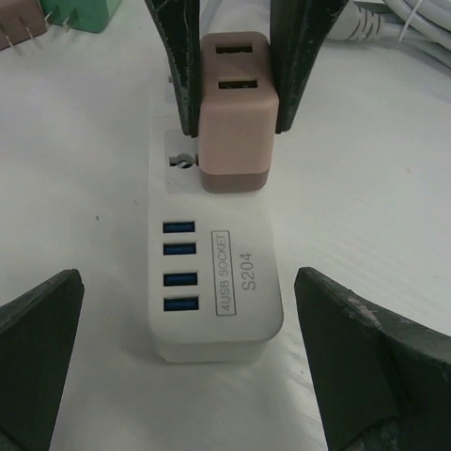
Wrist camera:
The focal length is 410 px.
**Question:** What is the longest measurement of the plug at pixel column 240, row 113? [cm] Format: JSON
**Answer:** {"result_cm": 5.0}

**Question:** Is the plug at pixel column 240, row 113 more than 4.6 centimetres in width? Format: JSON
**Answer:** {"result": false}

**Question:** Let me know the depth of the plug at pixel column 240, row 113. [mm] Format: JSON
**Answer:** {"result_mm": 128}

